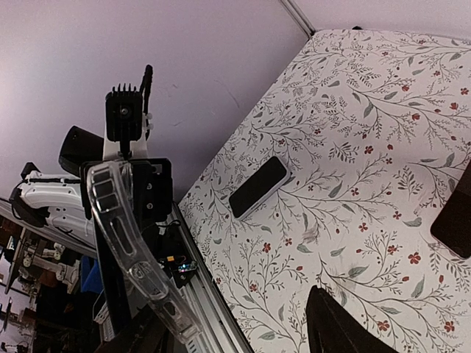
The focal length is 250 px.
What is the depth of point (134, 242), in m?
0.074
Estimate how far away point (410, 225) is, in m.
0.282
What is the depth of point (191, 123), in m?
0.715
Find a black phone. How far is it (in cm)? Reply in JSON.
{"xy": [272, 174], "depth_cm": 50.5}
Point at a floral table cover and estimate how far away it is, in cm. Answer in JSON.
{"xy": [365, 117], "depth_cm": 41.9}
